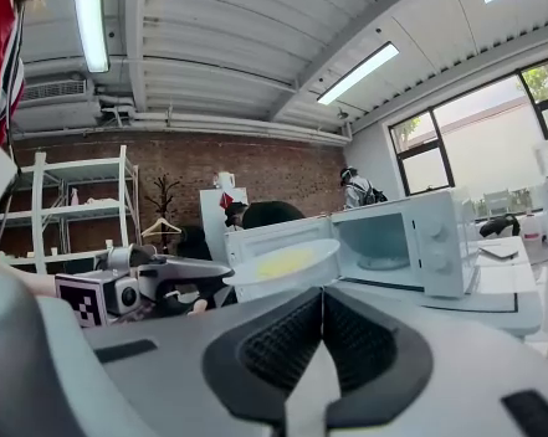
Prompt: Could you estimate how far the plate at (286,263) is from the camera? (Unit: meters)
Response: 0.23

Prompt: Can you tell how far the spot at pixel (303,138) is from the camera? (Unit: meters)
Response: 3.05

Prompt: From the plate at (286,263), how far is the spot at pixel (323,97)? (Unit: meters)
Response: 2.28

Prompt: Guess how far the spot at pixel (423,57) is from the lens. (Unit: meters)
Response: 1.33

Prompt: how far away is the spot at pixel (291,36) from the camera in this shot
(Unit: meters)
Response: 1.34

